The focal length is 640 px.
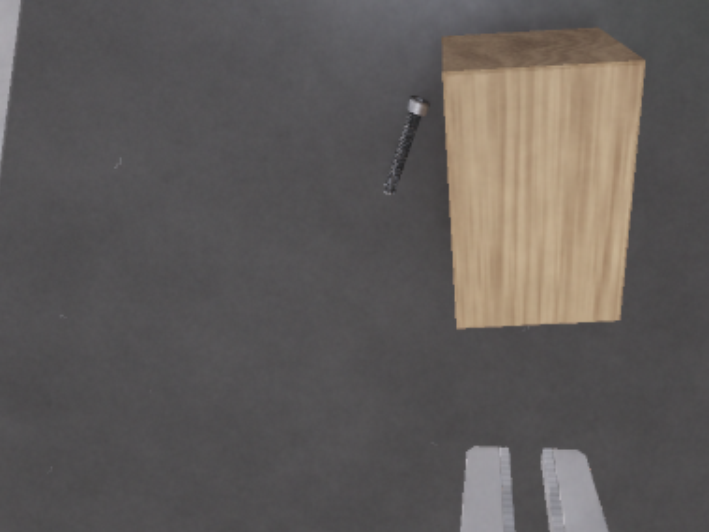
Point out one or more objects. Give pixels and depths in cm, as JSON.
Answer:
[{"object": "block", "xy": [539, 173], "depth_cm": 21.1}, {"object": "bolt", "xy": [401, 152], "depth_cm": 28.1}]

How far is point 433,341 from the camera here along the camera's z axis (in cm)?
33.3

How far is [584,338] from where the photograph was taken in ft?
1.05

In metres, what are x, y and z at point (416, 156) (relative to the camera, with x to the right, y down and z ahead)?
(0.030, -0.049, 0.288)

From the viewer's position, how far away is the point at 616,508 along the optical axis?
1.234 ft

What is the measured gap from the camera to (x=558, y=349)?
32.6 cm

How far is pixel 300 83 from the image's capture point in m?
0.28

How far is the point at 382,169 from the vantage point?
11.54 inches

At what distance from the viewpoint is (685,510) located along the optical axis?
1.216ft

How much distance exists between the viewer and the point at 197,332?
34.8 cm
